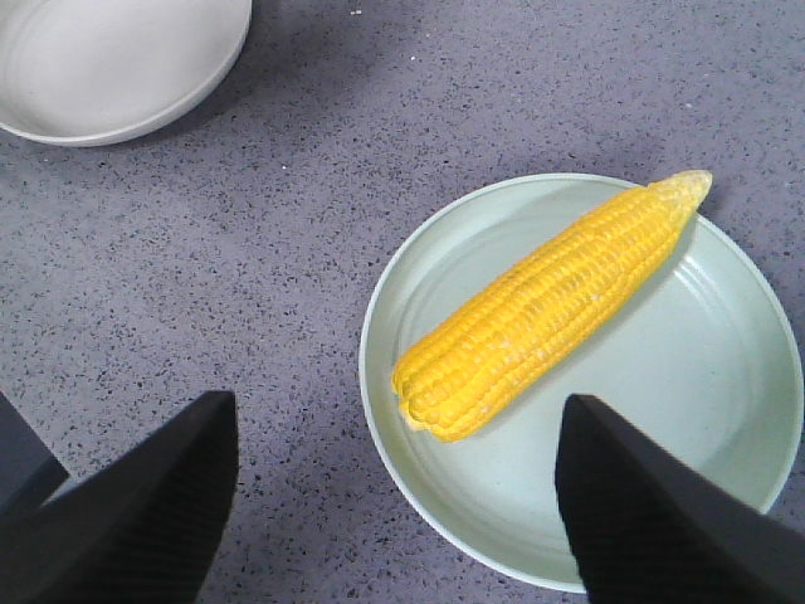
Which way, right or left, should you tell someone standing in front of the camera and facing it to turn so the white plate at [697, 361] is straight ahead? left
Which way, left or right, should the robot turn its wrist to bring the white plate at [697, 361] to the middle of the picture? right
